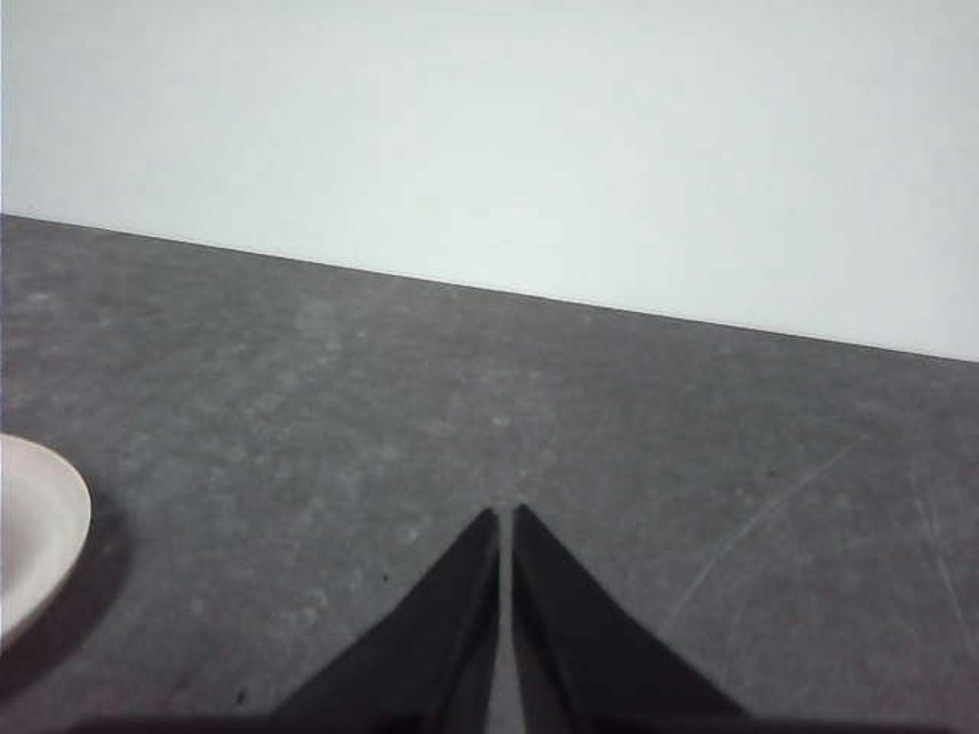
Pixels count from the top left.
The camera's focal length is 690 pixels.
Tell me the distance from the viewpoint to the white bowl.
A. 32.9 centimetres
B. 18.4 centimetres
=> A. 32.9 centimetres
